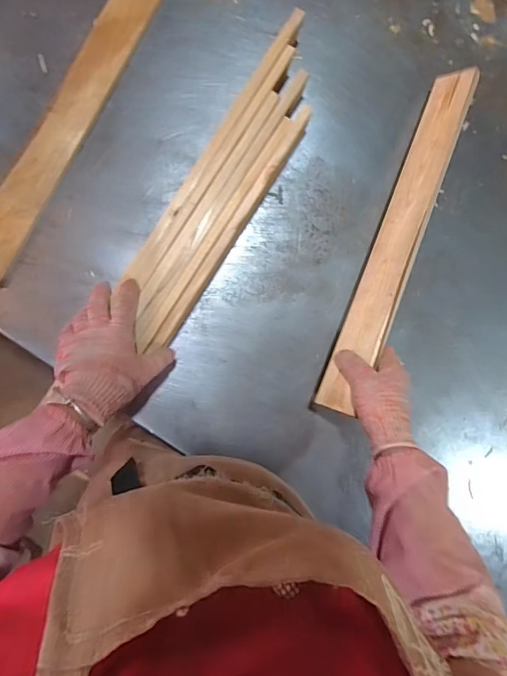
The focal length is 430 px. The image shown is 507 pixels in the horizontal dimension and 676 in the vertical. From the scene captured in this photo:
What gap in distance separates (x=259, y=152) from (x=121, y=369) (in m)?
0.333

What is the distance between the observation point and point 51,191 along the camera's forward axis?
0.563 m

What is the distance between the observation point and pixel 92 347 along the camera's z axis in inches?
19.75

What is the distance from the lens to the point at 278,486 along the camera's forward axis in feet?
1.602

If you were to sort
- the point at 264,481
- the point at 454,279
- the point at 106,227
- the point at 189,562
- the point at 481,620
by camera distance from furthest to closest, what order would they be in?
the point at 454,279 > the point at 106,227 > the point at 264,481 > the point at 481,620 > the point at 189,562

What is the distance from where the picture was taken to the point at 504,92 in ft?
2.094

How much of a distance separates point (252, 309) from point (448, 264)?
0.316 meters

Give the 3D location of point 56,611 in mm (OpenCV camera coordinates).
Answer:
(-92, 128, 215)

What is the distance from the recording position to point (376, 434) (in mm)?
498

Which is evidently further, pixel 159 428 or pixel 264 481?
pixel 159 428

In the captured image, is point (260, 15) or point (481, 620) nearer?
point (481, 620)

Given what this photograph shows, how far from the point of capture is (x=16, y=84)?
0.548 m

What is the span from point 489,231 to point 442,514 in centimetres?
44.0

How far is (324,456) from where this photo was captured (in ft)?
2.089

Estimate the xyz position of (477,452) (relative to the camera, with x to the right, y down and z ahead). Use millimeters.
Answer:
(347, 176, 661)

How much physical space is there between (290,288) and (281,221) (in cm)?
10.0

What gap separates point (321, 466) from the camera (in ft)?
2.086

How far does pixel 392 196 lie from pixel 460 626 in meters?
0.505

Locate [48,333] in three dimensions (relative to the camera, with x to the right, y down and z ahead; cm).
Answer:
(-27.3, -0.7, 58.1)

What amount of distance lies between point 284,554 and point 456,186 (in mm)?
617

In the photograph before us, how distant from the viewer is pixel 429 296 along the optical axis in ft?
2.131

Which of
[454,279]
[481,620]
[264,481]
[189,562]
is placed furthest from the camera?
[454,279]

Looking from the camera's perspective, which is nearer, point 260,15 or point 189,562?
point 189,562
